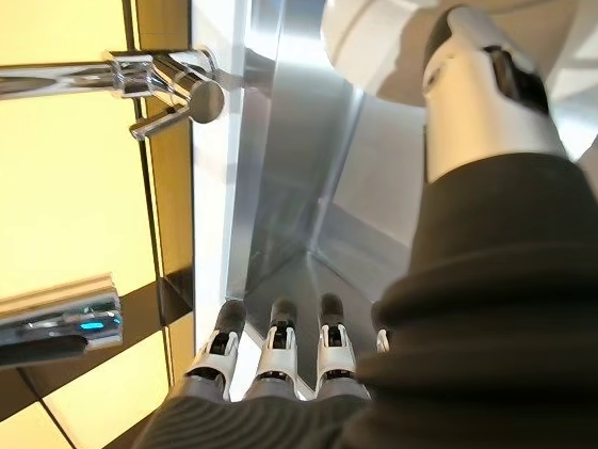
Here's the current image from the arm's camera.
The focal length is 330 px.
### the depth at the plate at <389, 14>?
The plate at <389, 14> sits about 18.3 centimetres away.

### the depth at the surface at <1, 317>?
The surface at <1, 317> sits about 15.6 centimetres away.

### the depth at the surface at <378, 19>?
The surface at <378, 19> sits about 18.6 centimetres away.

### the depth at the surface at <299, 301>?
The surface at <299, 301> sits about 59.0 centimetres away.

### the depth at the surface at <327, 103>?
The surface at <327, 103> sits about 43.6 centimetres away.

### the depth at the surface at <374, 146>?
The surface at <374, 146> sits about 53.7 centimetres away.

